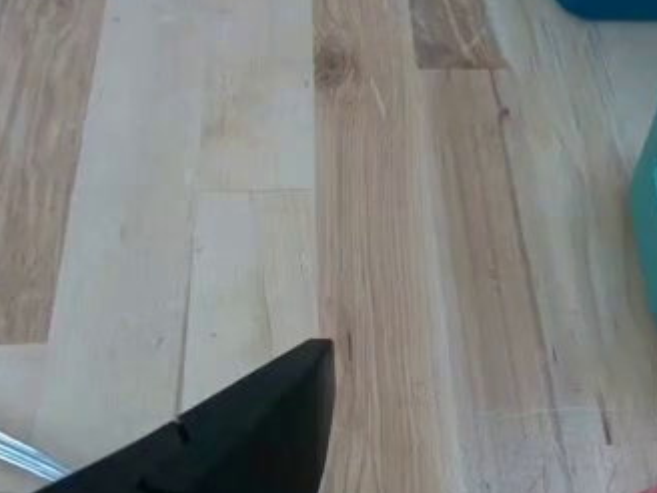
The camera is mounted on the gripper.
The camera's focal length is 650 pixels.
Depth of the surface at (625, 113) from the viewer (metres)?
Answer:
0.264 metres
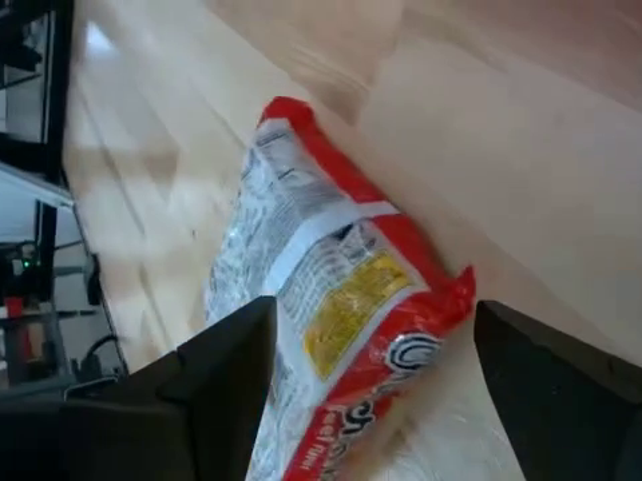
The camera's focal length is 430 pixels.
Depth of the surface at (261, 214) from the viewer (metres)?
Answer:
0.150 metres
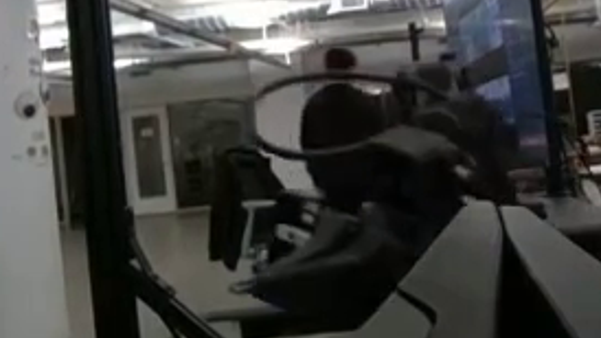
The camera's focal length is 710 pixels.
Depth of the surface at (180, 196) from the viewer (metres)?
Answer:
5.318 metres
